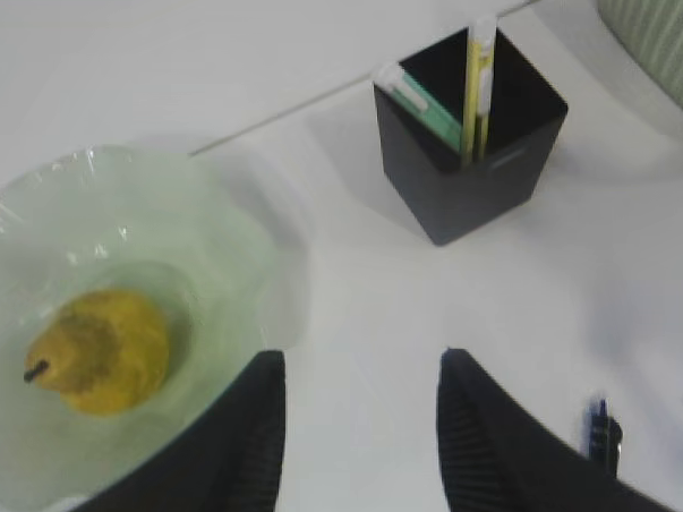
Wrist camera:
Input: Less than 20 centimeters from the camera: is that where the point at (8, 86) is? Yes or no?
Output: no
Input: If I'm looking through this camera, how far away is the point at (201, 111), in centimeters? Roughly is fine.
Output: 43
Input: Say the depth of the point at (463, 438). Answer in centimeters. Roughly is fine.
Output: 10
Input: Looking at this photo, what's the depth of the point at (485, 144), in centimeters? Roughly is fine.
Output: 34
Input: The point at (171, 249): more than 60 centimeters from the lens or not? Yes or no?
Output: no
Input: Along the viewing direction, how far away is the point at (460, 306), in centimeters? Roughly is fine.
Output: 35
